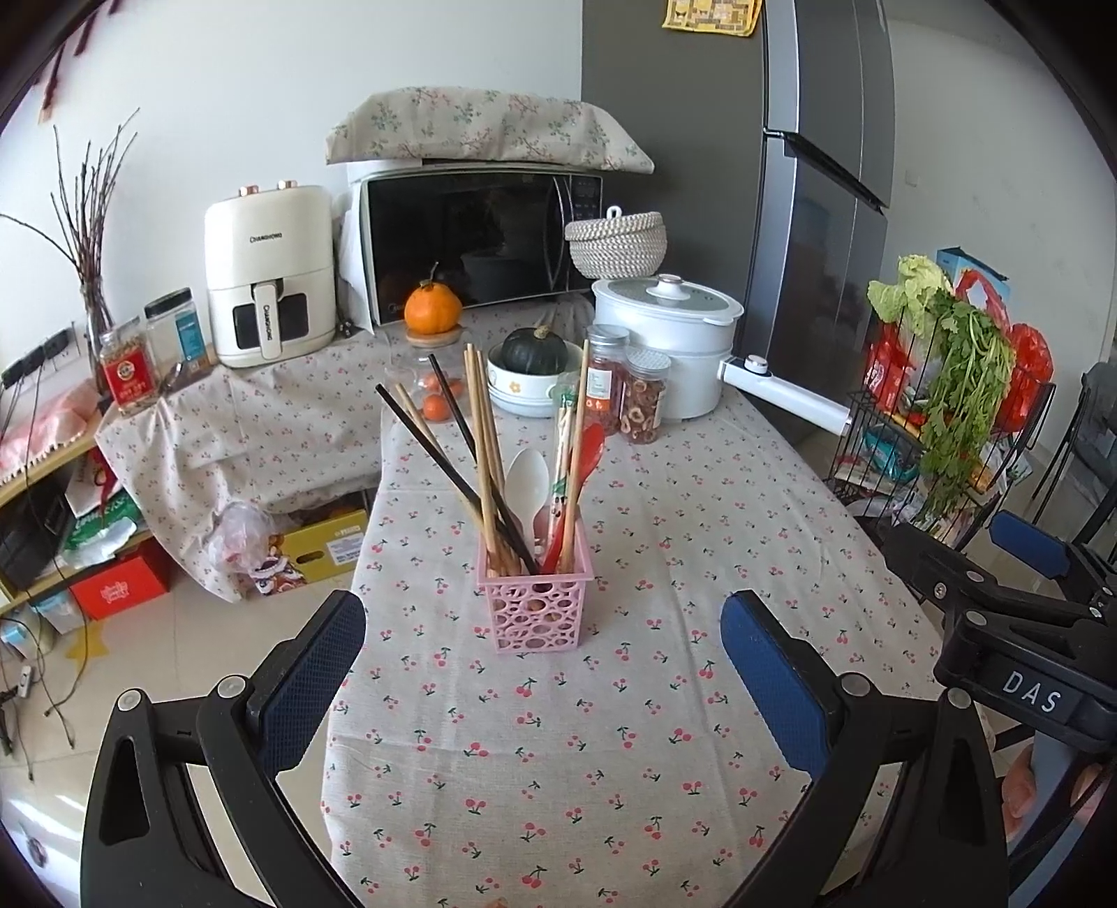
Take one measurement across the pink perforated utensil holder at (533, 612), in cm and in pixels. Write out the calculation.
Real size ≈ 7.5 cm
Opposite edges: (487, 602), (590, 581)
Size in pixels = sqrt((590 - 487)^2 + (602 - 581)^2) = 105 px
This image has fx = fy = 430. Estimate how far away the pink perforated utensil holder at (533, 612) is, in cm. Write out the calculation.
Depth = focal length * real size / size in pixels = 430 * 7.5 / 105 = 30.7 cm
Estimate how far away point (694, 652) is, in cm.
33.2
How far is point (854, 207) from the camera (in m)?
0.72
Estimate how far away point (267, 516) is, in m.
0.61
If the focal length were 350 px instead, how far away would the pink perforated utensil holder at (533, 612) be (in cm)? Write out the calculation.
Depth = focal length * real size / size in pixels = 350 * 7.5 / 105 = 25.0 cm
